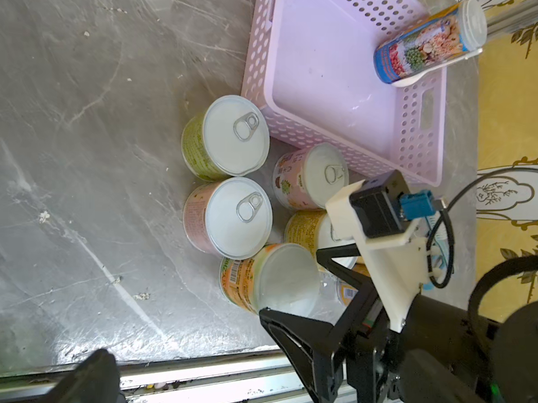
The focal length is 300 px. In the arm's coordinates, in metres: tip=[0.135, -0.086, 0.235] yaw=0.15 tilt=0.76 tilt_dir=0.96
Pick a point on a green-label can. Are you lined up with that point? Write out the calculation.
Green-label can: pixel (226, 138)
Where the gripper would land if lowered vertically: (122, 265)
Gap right in the picture ~ 0.081 m
Gap up in the picture ~ 0.114 m
Picture right, in the arm's axes = (cos(yaw), sin(yaw)) = (cos(0.15), sin(0.15)) = (0.989, 0.149)
Picture up, in the arm's axes = (-sin(yaw), cos(yaw)) = (-0.149, 0.989)
Move = gap right * picture right + gap up * picture up = 0.081 * (0.989, 0.149) + 0.114 * (-0.149, 0.989) = (0.063, 0.125) m
Goal = tip + move = (0.135, -0.086) + (0.063, 0.125) = (0.198, 0.039) m
Distance to move = sqrt(0.063**2 + 0.125**2) = 0.140 m
Lined up (within 0.02 m)? 0.140 >= 0.02, so no
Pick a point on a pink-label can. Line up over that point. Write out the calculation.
Pink-label can: pixel (232, 218)
Where the gripper would land if lowered vertically: (122, 265)
Gap right in the picture ~ 0.088 m
Gap up in the picture ~ 0.041 m
Picture right, in the arm's axes = (cos(yaw), sin(yaw)) = (cos(0.15), sin(0.15)) = (0.989, 0.149)
Picture up, in the arm's axes = (-sin(yaw), cos(yaw)) = (-0.149, 0.989)
Move = gap right * picture right + gap up * picture up = 0.088 * (0.989, 0.149) + 0.041 * (-0.149, 0.989) = (0.081, 0.054) m
Goal = tip + move = (0.135, -0.086) + (0.081, 0.054) = (0.216, -0.032) m
Distance to move = sqrt(0.081**2 + 0.054**2) = 0.097 m
Lined up already (within 0.02 m)? 0.097 >= 0.02, so no
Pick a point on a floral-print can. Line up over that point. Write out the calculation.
Floral-print can: pixel (311, 176)
Where the gripper would land if lowered vertically: (122, 265)
Gap right in the picture ~ 0.192 m
Gap up in the picture ~ 0.086 m
Picture right, in the arm's axes = (cos(yaw), sin(yaw)) = (cos(0.15), sin(0.15)) = (0.989, 0.149)
Picture up, in the arm's axes = (-sin(yaw), cos(yaw)) = (-0.149, 0.989)
Move = gap right * picture right + gap up * picture up = 0.192 * (0.989, 0.149) + 0.086 * (-0.149, 0.989) = (0.177, 0.114) m
Goal = tip + move = (0.135, -0.086) + (0.177, 0.114) = (0.312, 0.028) m
Distance to move = sqrt(0.177**2 + 0.114**2) = 0.211 m
Lined up already (within 0.02 m)? 0.211 >= 0.02, so no
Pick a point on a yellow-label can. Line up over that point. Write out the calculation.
Yellow-label can: pixel (304, 227)
Where the gripper would land if lowered vertically: (122, 265)
Gap right in the picture ~ 0.201 m
Gap up in the picture ~ 0.030 m
Picture right, in the arm's axes = (cos(yaw), sin(yaw)) = (cos(0.15), sin(0.15)) = (0.989, 0.149)
Picture up, in the arm's axes = (-sin(yaw), cos(yaw)) = (-0.149, 0.989)
Move = gap right * picture right + gap up * picture up = 0.201 * (0.989, 0.149) + 0.030 * (-0.149, 0.989) = (0.194, 0.060) m
Goal = tip + move = (0.135, -0.086) + (0.194, 0.060) = (0.329, -0.026) m
Distance to move = sqrt(0.194**2 + 0.060**2) = 0.203 m
Lined up already (within 0.02 m)? 0.203 >= 0.02, so no
